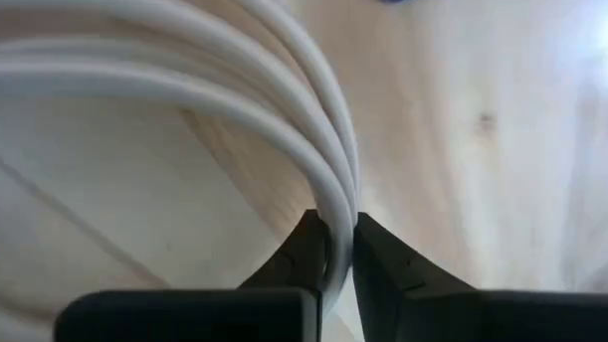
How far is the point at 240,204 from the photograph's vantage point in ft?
0.382

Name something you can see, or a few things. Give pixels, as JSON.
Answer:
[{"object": "white strands", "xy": [320, 68]}]

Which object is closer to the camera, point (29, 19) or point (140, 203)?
point (29, 19)

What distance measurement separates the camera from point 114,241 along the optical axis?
0.355 feet

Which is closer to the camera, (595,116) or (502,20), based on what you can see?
(502,20)

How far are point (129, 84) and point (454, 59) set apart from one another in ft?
0.343

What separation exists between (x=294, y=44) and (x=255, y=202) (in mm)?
56

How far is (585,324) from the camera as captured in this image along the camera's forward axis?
0.036 metres

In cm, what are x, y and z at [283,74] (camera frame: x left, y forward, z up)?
(0.5, 8.5, 2.5)

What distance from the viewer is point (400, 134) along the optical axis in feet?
0.407

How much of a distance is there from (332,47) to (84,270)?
0.111 meters

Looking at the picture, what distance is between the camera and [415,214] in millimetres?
151

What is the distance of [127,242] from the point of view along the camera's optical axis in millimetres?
110

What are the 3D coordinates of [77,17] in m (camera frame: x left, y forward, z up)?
(0.048, 0.068, 0.033)

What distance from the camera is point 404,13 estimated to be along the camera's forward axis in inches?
3.97

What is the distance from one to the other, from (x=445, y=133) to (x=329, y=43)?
64 mm

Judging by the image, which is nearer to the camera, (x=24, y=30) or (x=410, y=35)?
(x=24, y=30)

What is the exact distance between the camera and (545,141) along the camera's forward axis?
0.508 ft
